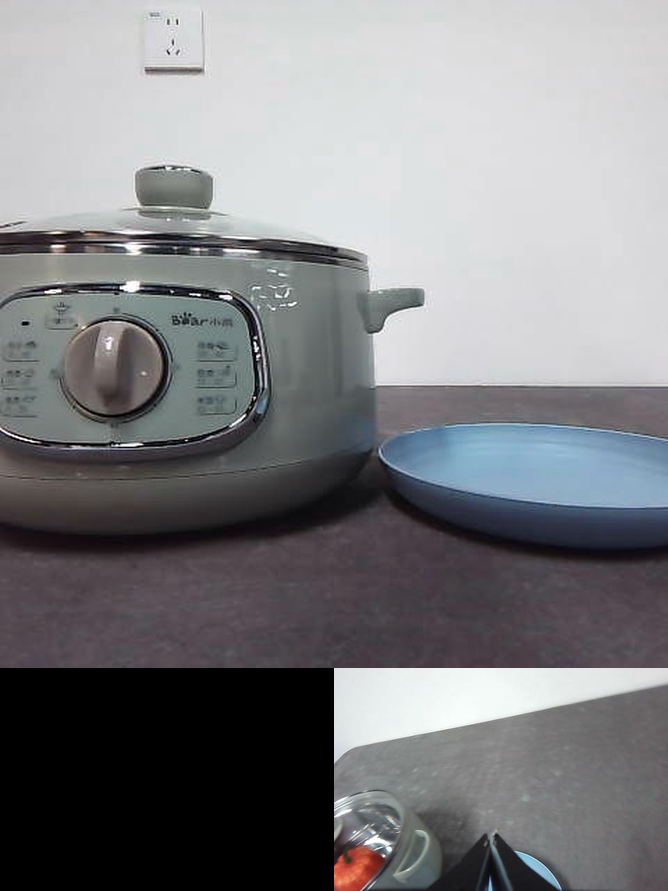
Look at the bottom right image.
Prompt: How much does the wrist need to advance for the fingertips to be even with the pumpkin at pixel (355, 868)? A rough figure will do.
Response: 0.20 m

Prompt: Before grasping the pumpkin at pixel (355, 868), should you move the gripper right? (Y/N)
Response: N

